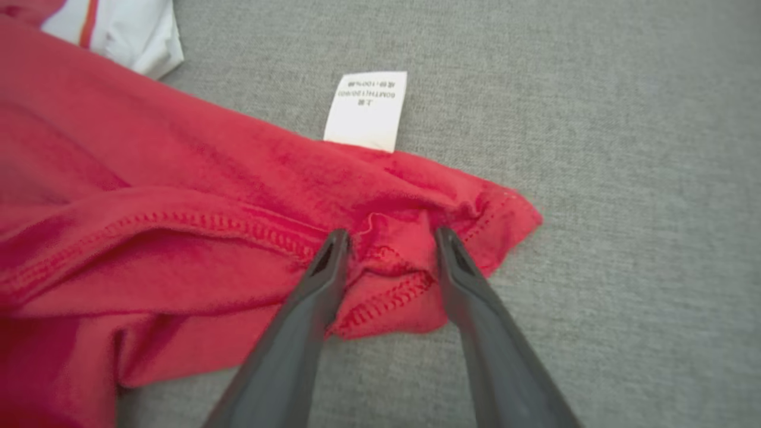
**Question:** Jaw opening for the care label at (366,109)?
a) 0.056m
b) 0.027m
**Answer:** b)

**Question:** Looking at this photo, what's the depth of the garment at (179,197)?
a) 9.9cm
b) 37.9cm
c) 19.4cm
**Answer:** a)

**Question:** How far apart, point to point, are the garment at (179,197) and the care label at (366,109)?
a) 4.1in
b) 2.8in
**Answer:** b)

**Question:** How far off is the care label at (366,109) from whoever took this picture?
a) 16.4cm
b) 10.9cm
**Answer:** b)

